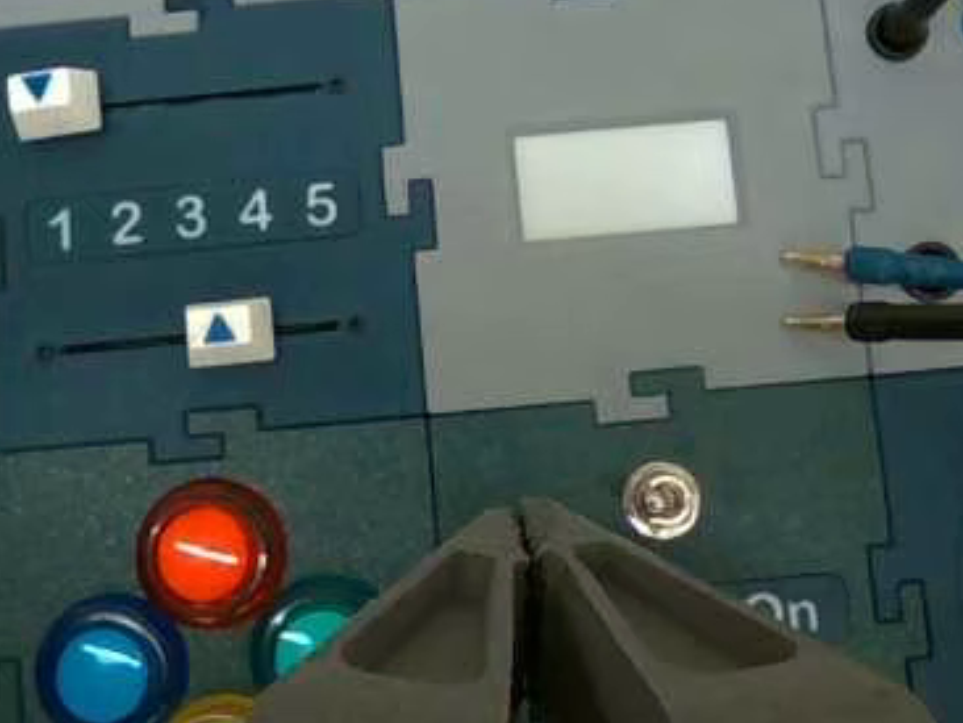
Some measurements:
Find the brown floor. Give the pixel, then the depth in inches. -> Brown floor not found.
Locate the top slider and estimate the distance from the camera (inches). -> (x=56, y=109), 9.9 inches
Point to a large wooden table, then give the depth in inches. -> Large wooden table not visible.
